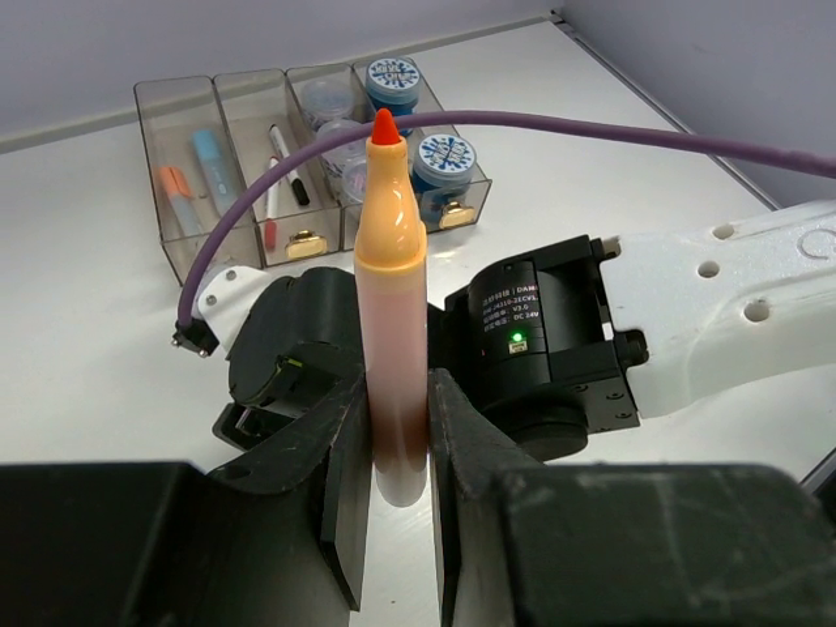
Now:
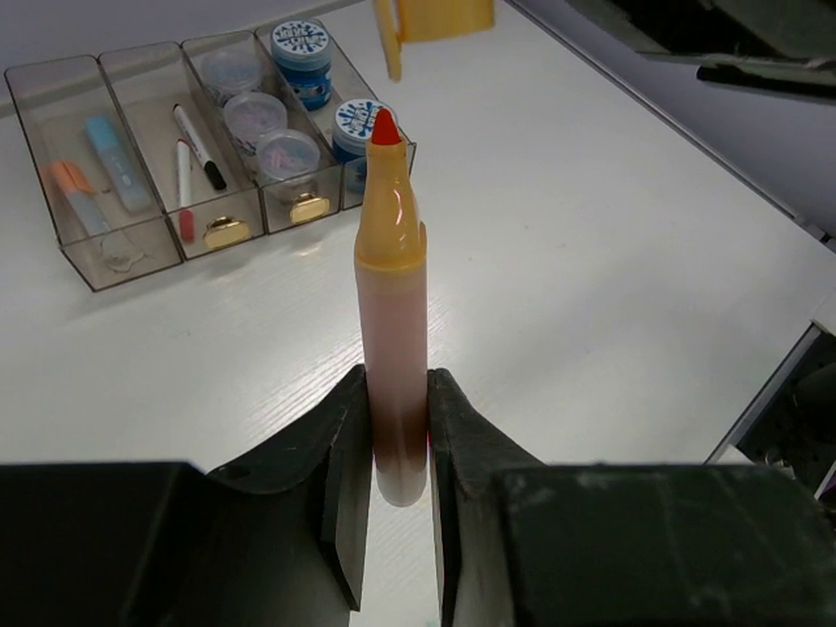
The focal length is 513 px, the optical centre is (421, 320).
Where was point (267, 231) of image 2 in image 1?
[342, 248]
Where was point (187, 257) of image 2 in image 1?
[267, 265]
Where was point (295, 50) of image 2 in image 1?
[388, 84]
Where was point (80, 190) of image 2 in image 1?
[182, 193]
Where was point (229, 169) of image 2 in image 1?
[313, 187]
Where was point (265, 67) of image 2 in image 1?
[358, 97]
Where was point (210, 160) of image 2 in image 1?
[298, 177]
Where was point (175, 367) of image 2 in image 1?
hidden
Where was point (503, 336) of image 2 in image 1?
hidden
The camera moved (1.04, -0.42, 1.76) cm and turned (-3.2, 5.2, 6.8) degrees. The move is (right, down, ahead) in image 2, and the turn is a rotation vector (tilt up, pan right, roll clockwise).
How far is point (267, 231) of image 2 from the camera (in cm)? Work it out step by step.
Match in image 1: (342, 248)
Lens distortion: small
Corrected for the turn = (342, 248) rotated by (3.2, -5.2, -6.8) degrees = (283, 230)
Parallax in x = 283 - 267 = 16 px
Pixels from centre = 283 - 421 = -138 px
Depth = (focal length × move right - pixels from centre × move ahead) / parallax = (513 × 1.04 - (-138) × 1.76) / 16 = (533.52 - (-242.88)) / 16 = 776.4 / 16 = 48.5 cm
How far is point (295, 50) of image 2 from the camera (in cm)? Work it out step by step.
Match in image 1: (388, 84)
Lens distortion: small
Corrected for the turn = (388, 84) rotated by (3.2, -5.2, -6.8) degrees = (309, 54)
Parallax in x = 309 - 295 = 14 px
Pixels from centre = 309 - 421 = -112 px
Depth = (focal length × move right - pixels from centre × move ahead) / parallax = (513 × 1.04 - (-112) × 1.76) / 14 = (533.52 - (-197.12)) / 14 = 730.64 / 14 = 52.2 cm
